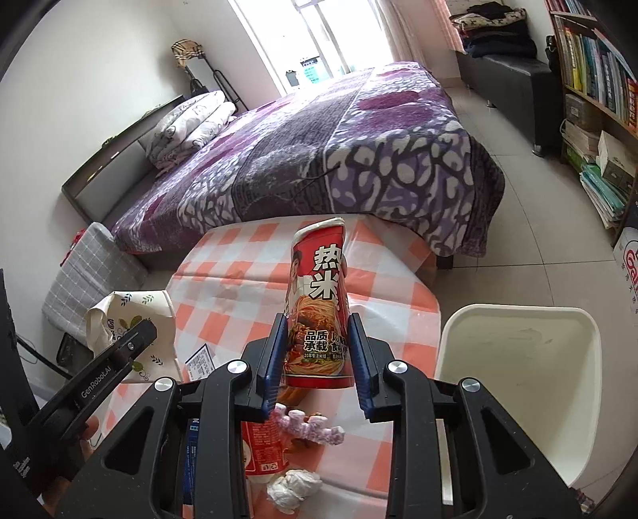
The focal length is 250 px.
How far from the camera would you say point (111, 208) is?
1.294 metres

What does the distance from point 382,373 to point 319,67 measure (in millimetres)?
2714

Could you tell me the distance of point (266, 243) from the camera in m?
0.473

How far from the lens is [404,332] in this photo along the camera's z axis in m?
0.264

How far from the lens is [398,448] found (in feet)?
0.161

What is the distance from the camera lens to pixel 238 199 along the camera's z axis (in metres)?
0.572

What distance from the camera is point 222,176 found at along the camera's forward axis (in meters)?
0.641

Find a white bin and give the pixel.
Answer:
(518,383)

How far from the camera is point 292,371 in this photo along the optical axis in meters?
0.099

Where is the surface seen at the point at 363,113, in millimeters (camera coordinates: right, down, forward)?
(112, -372, 534)

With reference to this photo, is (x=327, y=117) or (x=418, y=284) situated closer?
(x=418, y=284)

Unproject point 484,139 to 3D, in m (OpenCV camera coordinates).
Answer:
(0.802, -0.590, 0.888)

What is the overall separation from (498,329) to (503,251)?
418 mm

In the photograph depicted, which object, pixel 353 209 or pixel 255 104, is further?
pixel 255 104

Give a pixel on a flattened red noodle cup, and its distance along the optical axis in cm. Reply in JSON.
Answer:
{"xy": [317, 304], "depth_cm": 11.1}

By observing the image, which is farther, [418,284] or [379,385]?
[418,284]

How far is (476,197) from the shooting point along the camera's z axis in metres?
0.362

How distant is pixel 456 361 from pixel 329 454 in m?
0.176

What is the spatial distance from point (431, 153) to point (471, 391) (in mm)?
397
